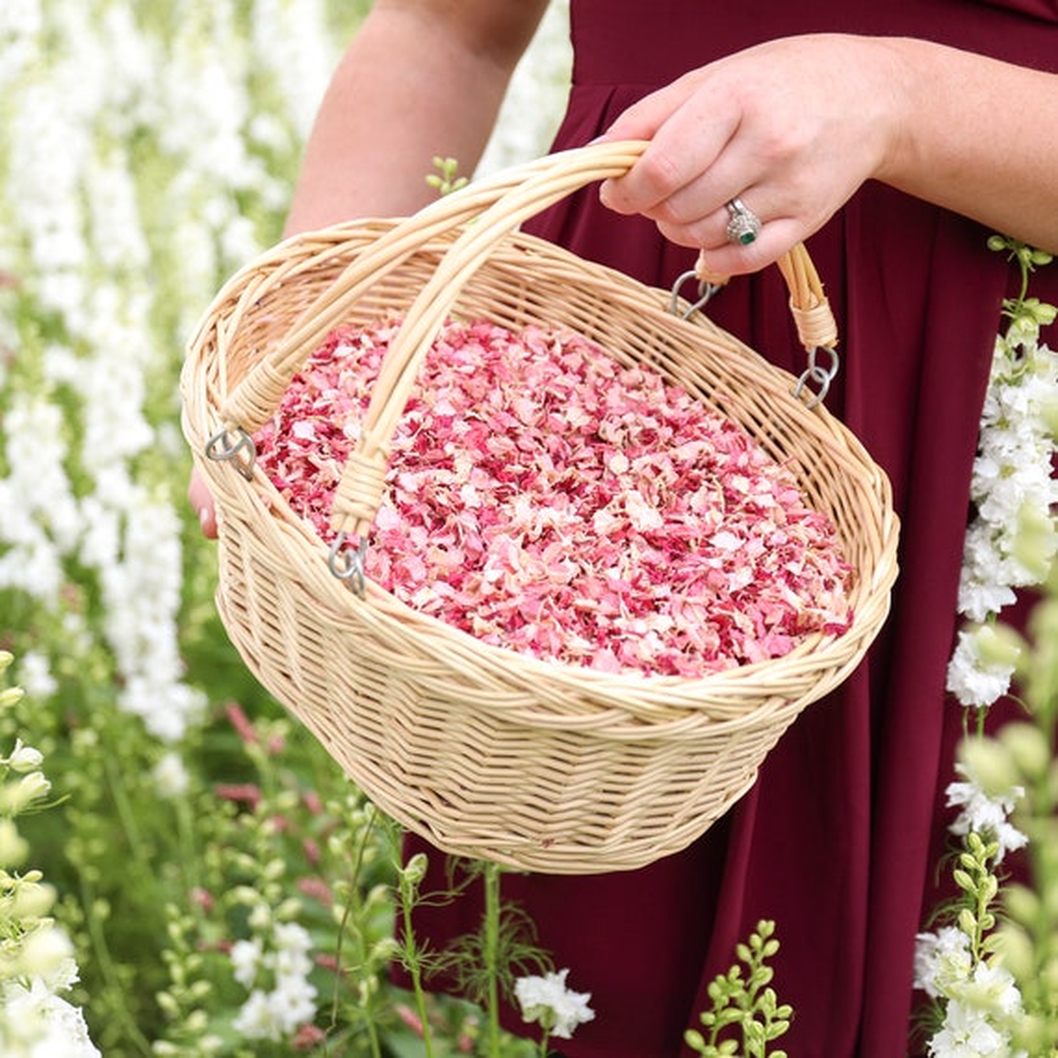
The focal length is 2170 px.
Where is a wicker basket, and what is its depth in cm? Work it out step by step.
Position in the image: (429, 672)
Edges: (329, 232), (674, 851)
Size in the image = sqrt((674 - 329)^2 + (851 - 232)^2) = 709 px
Actual size ≈ 28.7 cm
Depth = focal length * actual size / size in the image = 2170 * 28.7 / 709 = 87.8 cm
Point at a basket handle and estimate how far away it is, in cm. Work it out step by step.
Position in the image: (437, 303)
Edges: (208, 453), (799, 247)
Size in the image = sqrt((799 - 208)^2 + (453 - 247)^2) = 626 px
Actual size ≈ 24.9 cm
Depth = focal length * actual size / size in the image = 2170 * 24.9 / 626 = 86.3 cm
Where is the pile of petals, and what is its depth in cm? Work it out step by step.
Position in the image: (568, 505)
Edges: (284, 399), (847, 606)
Size in the image = sqrt((847 - 284)^2 + (606 - 399)^2) = 600 px
Actual size ≈ 26.6 cm
Depth = focal length * actual size / size in the image = 2170 * 26.6 / 600 = 96.2 cm
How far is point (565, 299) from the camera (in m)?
1.075
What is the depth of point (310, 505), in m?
0.936
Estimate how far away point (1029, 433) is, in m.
1.010
